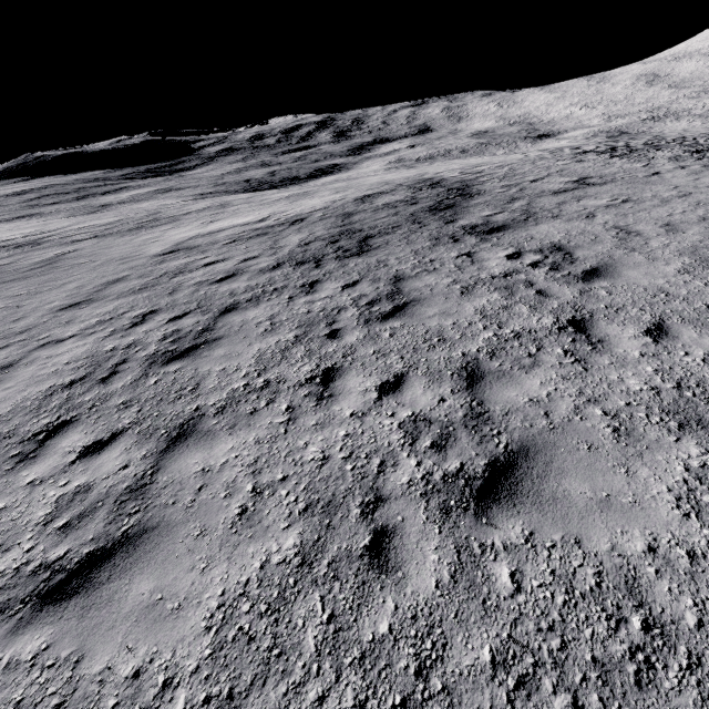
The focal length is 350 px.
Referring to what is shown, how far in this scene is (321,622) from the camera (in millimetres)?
2762

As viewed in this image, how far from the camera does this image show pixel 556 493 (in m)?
3.39

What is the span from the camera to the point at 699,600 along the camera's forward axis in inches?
101

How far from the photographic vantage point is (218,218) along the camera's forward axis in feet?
62.7

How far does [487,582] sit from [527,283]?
613cm

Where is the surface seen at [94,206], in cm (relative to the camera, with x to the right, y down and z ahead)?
(-5492, -3126, 7494)

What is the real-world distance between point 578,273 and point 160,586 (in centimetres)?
859

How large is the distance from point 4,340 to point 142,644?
917cm

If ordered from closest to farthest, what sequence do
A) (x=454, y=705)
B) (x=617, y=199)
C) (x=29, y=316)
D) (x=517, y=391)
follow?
(x=454, y=705)
(x=517, y=391)
(x=29, y=316)
(x=617, y=199)

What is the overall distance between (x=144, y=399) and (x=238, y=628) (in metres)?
4.05

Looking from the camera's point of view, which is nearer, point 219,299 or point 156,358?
point 156,358

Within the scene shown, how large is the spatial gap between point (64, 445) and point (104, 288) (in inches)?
305

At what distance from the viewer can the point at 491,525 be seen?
321 cm

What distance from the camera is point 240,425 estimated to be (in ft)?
15.7

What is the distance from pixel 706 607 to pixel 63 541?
18.5 feet

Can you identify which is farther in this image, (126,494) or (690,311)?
(690,311)

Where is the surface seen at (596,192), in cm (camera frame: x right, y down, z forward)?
(910, -610, 1332)

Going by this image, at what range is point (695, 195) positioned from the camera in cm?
1120

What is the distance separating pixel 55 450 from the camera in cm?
490

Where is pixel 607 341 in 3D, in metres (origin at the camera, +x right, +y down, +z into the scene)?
(3.78, -0.19, 5.29)

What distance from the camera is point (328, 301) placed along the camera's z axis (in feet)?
25.9

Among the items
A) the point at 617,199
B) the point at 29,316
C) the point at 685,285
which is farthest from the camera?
the point at 617,199

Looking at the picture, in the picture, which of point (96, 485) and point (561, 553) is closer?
point (561, 553)
